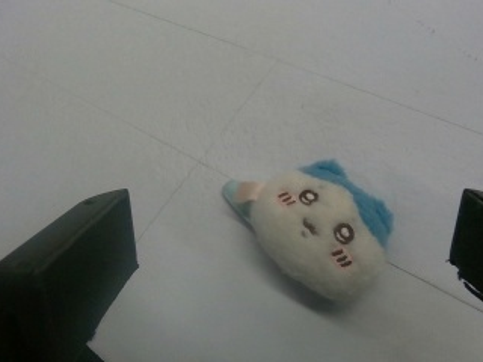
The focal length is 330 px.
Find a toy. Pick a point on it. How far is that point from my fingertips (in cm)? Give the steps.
Where the fingertips would meet: at (288, 199), depth ≈ 11.2 cm
Toy: at (317, 227), depth ≈ 13.6 cm
Ahead = object depth - fingertip depth = 13.6 - 11.2 = 2.4 cm
Right of the fingertips ≈ 1.4 cm
Down from the fingertips ≈ 1.3 cm
Straight-line distance = √(ahead² + right² + down²) = √(2.4² + 1.4² + 1.3²) = 3.1 cm
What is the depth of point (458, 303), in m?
0.15
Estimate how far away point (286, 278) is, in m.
0.16
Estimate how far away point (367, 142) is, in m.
0.19
